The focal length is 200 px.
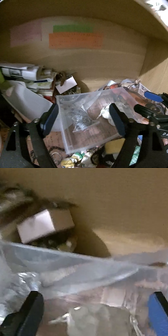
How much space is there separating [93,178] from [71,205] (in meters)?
0.07

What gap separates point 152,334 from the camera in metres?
0.22

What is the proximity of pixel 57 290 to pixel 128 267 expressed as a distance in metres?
0.12

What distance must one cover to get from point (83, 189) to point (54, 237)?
0.09 meters

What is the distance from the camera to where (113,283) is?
301 millimetres

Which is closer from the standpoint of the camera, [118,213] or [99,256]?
[118,213]

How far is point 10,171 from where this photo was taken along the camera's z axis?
35.9cm

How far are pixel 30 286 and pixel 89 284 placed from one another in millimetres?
89

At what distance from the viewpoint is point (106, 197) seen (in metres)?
0.31

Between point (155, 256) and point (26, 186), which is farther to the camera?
point (26, 186)

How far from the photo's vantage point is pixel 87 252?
386 mm

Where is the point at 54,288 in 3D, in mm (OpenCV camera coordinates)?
(-45, 55, 296)

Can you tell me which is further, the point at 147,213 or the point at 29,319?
the point at 147,213

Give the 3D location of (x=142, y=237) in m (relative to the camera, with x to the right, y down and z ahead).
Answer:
(0.099, -0.024, 0.326)

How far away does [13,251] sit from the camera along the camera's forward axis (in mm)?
286

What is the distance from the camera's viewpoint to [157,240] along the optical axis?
0.32m

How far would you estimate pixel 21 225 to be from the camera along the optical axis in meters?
0.32

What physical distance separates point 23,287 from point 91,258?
4.04 inches

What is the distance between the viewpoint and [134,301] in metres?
0.27

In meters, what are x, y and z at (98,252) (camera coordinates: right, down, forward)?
(0.027, 0.001, 0.377)

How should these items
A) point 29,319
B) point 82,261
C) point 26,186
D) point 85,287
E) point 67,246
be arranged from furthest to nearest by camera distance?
point 26,186
point 67,246
point 85,287
point 82,261
point 29,319

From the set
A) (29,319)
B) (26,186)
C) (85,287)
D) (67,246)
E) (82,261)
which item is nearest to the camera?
(29,319)

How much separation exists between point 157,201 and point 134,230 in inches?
2.53
